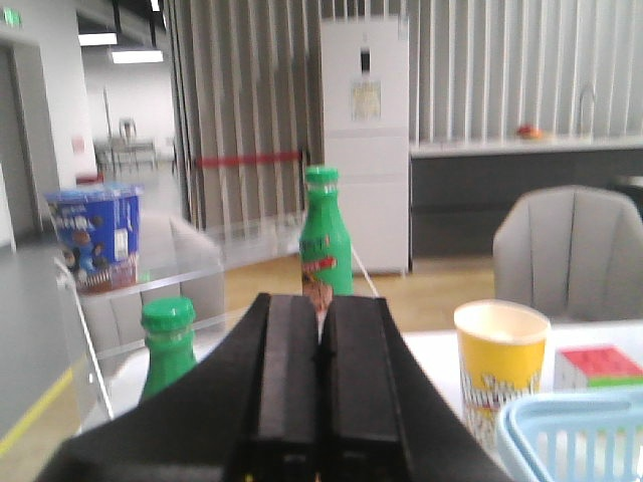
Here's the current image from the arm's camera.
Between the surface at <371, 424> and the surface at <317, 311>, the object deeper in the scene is the surface at <317, 311>.
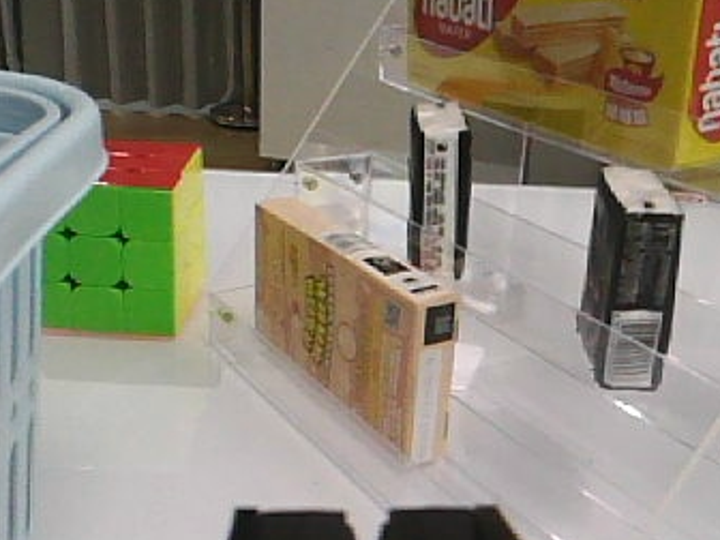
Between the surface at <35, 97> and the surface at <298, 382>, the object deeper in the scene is the surface at <298, 382>.
